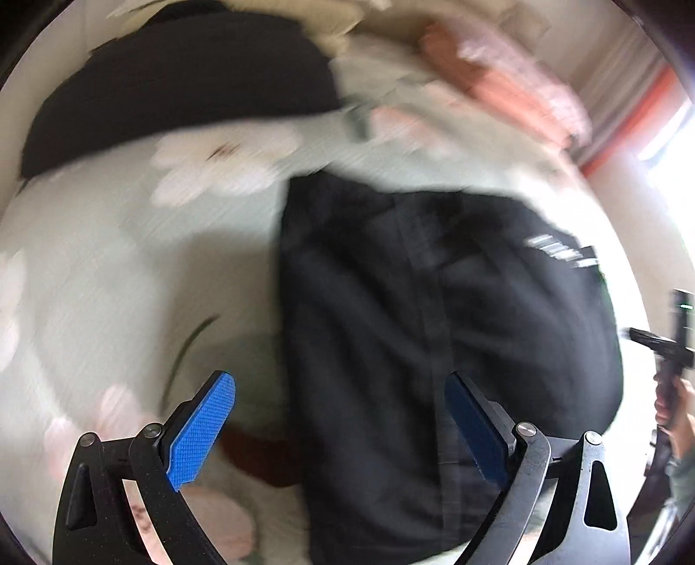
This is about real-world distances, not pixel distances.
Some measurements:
The distance from the spot at <525, 187> to the spot at <254, 461> is 66 cm.
The real-world distance between the spot at <533, 173> and the spot at <240, 106> is approximately 68 cm.
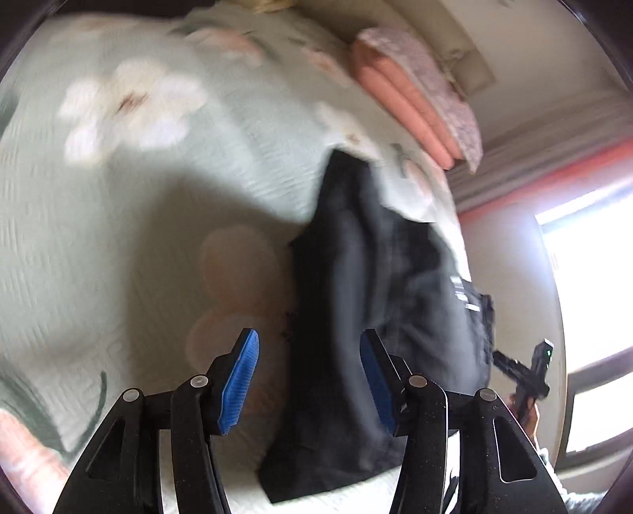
The distance from the spot at <404, 140> to the spot at <279, 81> is 55 cm.
The real-world distance between the spot at <504, 217> and the spot at <176, 142> is approximately 167 cm.
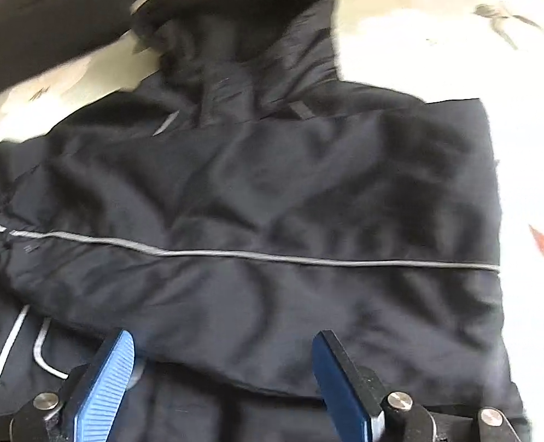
The distance from the spot at <145, 379> to the spot at <283, 46> is 34 cm.
The real-world distance between the spot at <276, 277> and the spot at <494, 173> is approximately 20 cm.
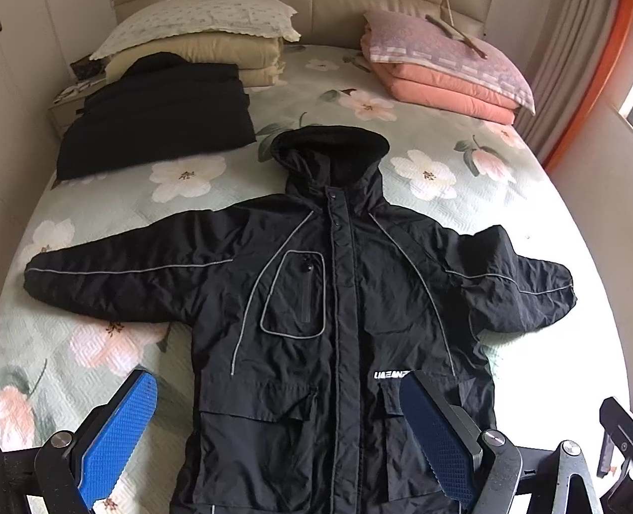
The distance from the spot at <322, 25> to the spot at <185, 292> is 134 cm.
The real-world distance between the spot at <26, 200> and the spot at <218, 22> is approximately 129 cm.
